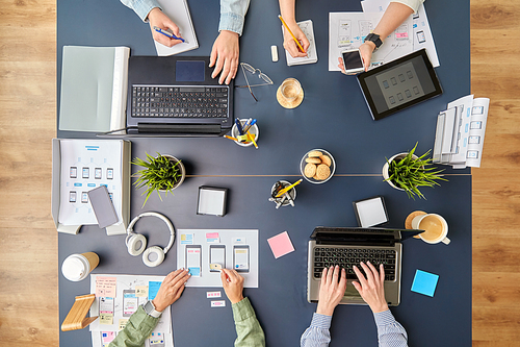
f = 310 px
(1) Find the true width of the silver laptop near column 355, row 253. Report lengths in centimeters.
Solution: 32.5 cm
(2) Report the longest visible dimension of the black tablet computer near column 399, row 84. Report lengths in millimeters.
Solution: 255 mm
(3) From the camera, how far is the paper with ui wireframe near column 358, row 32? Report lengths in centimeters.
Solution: 110.2 cm
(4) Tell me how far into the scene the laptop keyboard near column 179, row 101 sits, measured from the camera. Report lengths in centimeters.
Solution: 108.9 cm
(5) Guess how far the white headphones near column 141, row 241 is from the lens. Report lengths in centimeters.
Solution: 111.8 cm
